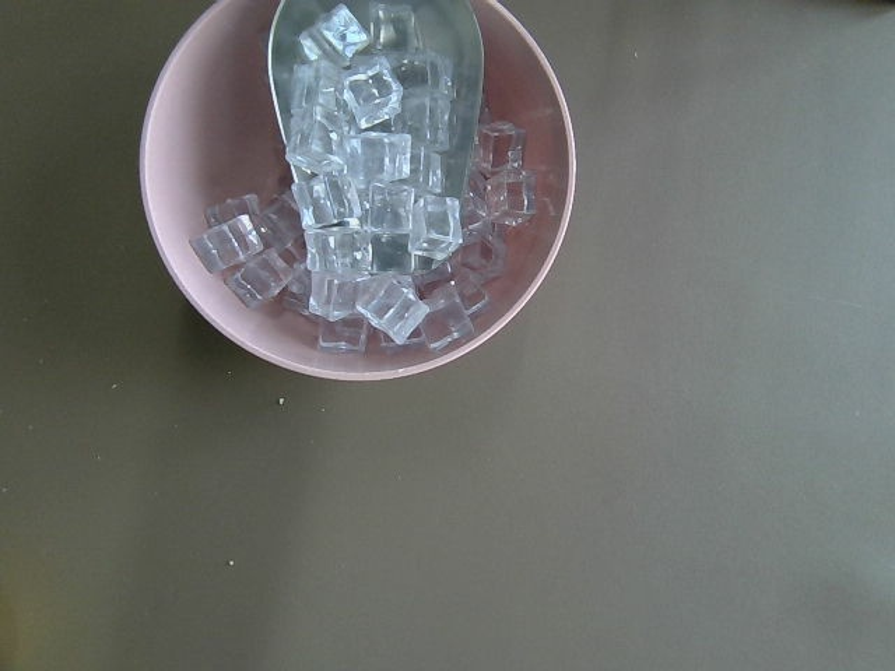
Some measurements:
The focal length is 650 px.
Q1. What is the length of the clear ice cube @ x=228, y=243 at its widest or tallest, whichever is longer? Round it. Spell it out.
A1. Three centimetres.

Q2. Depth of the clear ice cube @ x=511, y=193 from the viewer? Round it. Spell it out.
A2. Thirty-four centimetres.

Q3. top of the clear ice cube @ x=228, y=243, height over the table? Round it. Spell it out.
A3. Seven centimetres.

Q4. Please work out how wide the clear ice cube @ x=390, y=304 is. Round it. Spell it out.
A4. Three centimetres.

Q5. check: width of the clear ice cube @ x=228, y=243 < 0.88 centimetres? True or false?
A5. False.

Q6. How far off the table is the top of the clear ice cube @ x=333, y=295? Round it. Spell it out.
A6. Eight centimetres.

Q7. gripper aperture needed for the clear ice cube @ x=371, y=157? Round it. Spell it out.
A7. Three centimetres.

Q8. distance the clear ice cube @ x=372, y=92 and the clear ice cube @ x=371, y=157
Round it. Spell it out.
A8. Three centimetres.

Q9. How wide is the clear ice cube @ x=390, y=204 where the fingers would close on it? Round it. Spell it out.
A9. Two centimetres.

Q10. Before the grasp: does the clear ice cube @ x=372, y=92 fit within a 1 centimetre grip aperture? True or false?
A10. False.

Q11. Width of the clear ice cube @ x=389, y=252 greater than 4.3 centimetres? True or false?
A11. False.

